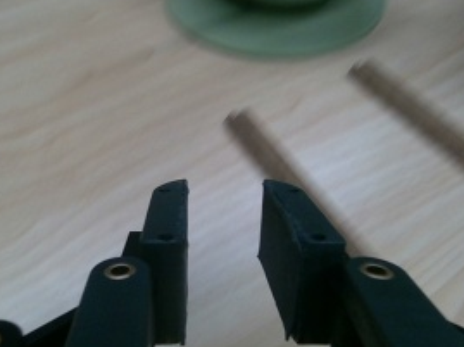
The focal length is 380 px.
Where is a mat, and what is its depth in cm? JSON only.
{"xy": [271, 28], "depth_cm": 25.0}
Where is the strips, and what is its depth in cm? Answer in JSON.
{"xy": [271, 157], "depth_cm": 19.5}
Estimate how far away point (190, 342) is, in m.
0.149
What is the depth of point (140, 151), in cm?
20.5
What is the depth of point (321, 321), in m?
0.079
